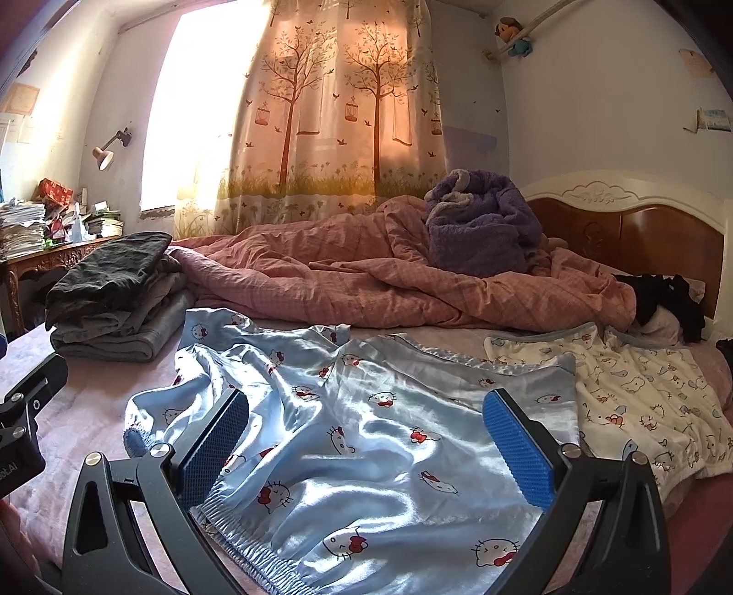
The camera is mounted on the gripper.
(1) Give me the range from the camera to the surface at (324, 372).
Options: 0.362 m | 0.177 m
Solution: 0.362 m
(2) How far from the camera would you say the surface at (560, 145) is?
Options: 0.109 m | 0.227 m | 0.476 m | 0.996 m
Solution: 0.996 m
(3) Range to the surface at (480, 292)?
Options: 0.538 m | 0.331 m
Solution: 0.538 m
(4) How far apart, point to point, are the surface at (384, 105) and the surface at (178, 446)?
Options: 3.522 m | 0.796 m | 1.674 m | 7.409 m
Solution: 1.674 m
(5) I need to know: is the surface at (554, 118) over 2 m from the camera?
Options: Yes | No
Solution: No
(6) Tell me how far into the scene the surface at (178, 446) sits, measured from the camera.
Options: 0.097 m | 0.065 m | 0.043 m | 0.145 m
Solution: 0.065 m
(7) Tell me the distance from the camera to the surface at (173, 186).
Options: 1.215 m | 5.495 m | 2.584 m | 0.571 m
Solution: 1.215 m
